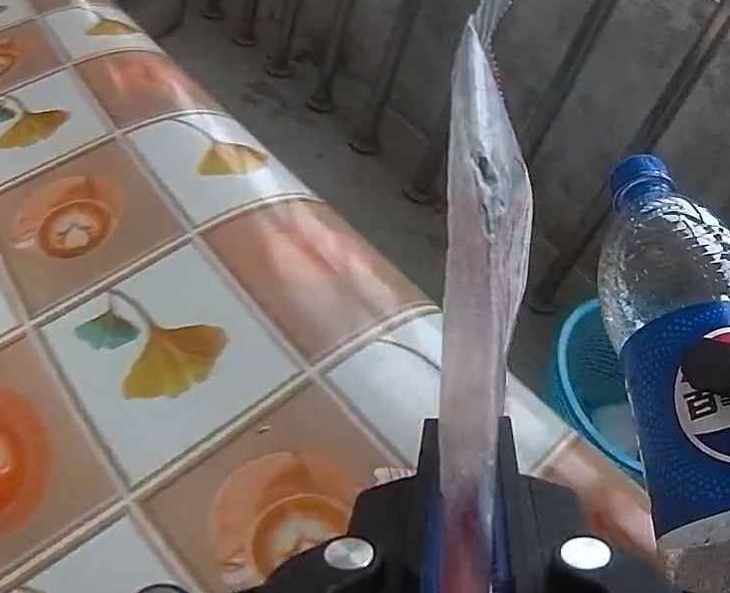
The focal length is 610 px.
farther one between the surface at x=687, y=554 and the surface at x=689, y=160 = surface at x=689, y=160
farther one between the surface at x=57, y=529 and the surface at x=73, y=9 = surface at x=73, y=9
farther one between the surface at x=604, y=556 and the surface at x=672, y=394 = surface at x=672, y=394
depth at the surface at x=588, y=326 (m) = 0.744
straight-line distance the surface at x=57, y=529 to the surface at x=689, y=160 (m) = 0.915
